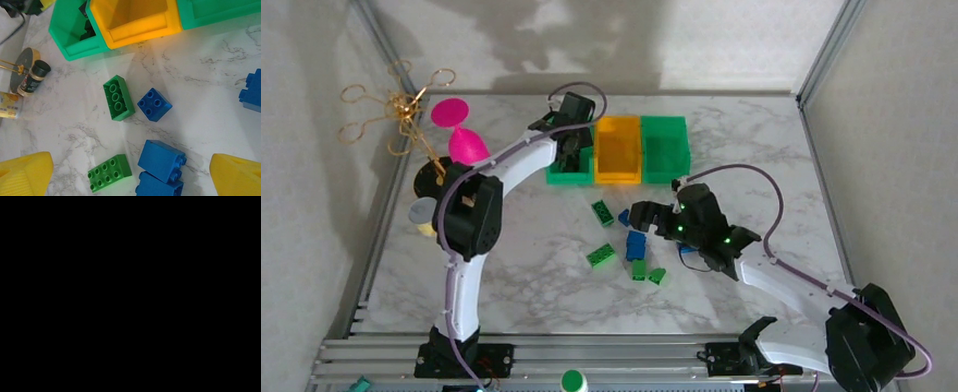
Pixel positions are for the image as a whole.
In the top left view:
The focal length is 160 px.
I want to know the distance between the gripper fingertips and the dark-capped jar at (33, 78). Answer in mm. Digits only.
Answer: 415
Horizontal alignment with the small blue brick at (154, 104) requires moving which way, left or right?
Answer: right
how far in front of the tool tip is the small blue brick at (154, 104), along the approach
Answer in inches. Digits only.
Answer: 4.3
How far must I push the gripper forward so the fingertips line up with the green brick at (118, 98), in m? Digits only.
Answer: 0.146
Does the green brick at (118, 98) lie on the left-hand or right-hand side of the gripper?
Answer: left
